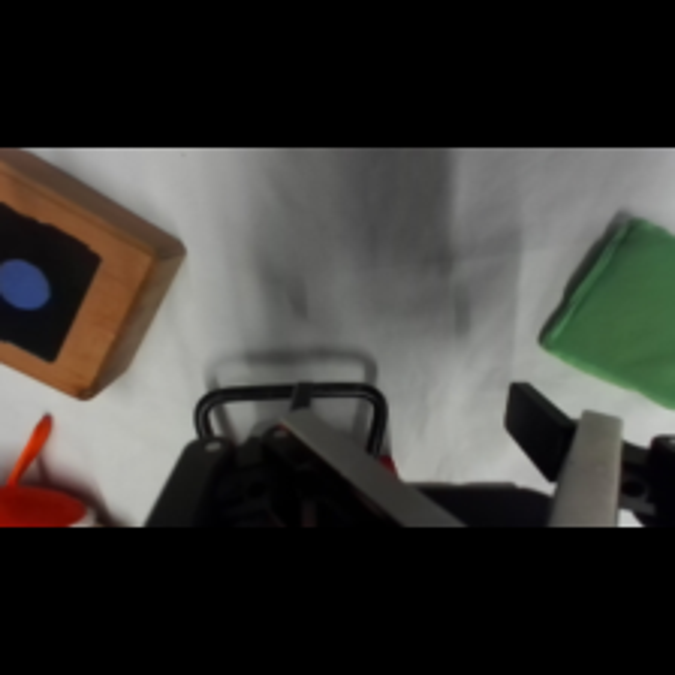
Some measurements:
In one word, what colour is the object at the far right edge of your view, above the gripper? Green
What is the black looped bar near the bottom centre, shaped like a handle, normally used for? A loop shaped like that is normally used for gripping or lifting something.
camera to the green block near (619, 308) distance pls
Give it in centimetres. 20.1cm.
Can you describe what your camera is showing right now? I'm looking at a surface covered with pale, slightly wrinkled cloth, with dark gripper parts along the bottom edge. A wooden block with a black patch and a blue dot is at the upper left, and a folded green item is at the right. Something bright red or orange sits in the lower left corner.
